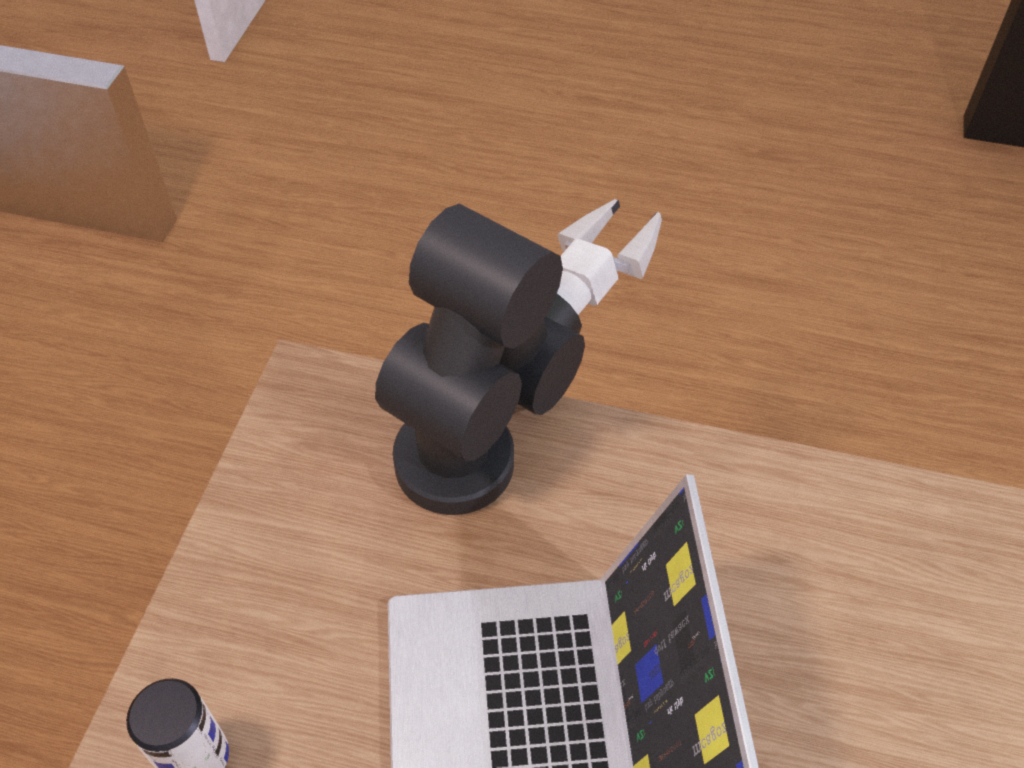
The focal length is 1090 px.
I'd like the distance from the camera to the can seen at (176, 727). I need it in cm. Round it. Don't use digits.
ninety-five centimetres
If you measured straight from the spot at (583, 670) to the spot at (729, 35) with a ruler, what would you get? I need it in cm. Round it. Don't use digits.
two hundred eight centimetres
Range to the spot at (729, 35)? I need it in cm. Round it. Don't use digits.
two hundred seventy-five centimetres
How much is the distance from the spot at (489, 755) to the can seen at (176, 727)? I need it in cm. Round it. Don't use digits.
twenty-nine centimetres
Please report the distance between the lens and the spot at (778, 37). I need it in cm. Round it. Don't use digits.
two hundred seventy-five centimetres
Verify: the spot at (249, 16) has smaller depth from the camera than the spot at (489, 755).
no
